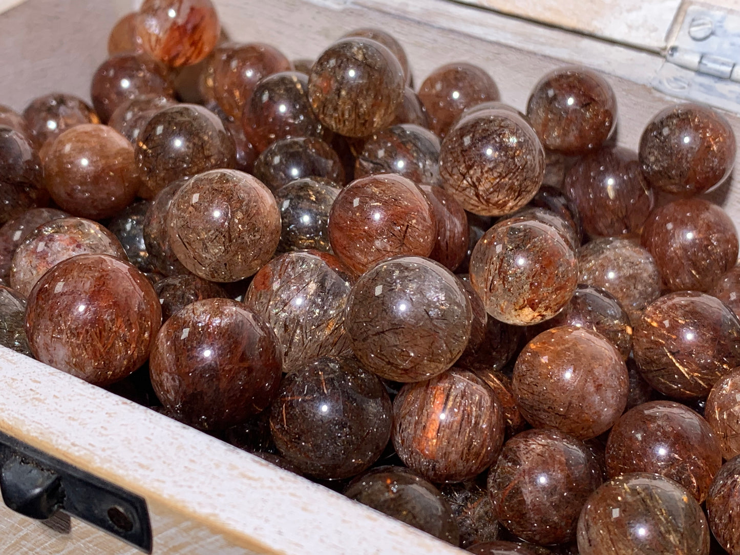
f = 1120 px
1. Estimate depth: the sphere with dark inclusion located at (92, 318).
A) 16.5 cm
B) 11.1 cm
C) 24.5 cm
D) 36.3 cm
A
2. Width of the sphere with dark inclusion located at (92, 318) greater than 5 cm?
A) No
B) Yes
A
